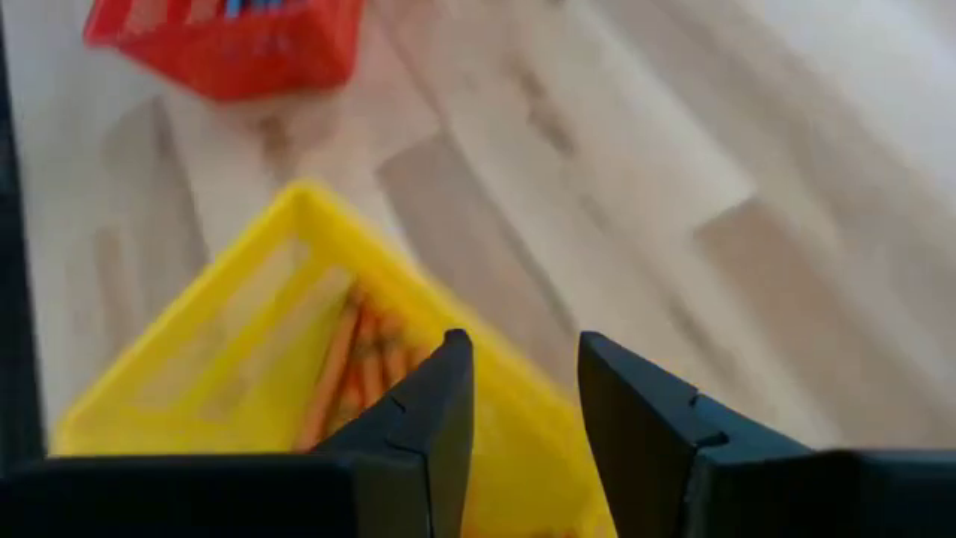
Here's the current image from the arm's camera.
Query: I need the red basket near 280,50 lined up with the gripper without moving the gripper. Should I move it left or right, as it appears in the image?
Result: right
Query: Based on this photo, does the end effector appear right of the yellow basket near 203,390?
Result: yes
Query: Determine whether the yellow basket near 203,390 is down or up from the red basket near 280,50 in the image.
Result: down
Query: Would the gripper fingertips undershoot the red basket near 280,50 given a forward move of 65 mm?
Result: yes
